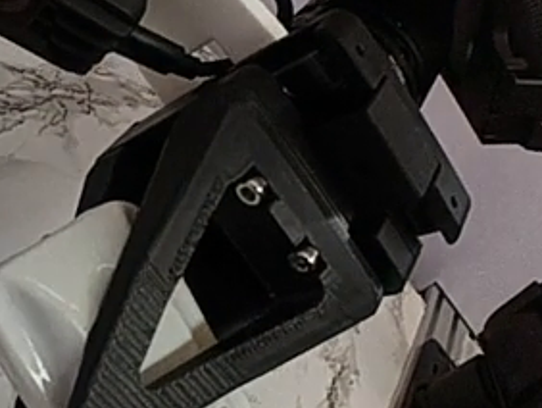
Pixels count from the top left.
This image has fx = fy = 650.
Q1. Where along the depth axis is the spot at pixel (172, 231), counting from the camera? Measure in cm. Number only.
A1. 13.4

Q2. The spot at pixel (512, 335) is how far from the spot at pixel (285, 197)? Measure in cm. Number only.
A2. 35.6

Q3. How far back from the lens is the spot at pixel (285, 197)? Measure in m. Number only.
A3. 0.148

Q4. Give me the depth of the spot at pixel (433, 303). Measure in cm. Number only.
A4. 67.3

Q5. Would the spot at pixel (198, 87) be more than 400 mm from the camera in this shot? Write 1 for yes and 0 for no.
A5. 0

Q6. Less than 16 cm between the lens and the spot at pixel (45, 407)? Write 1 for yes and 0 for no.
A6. 1

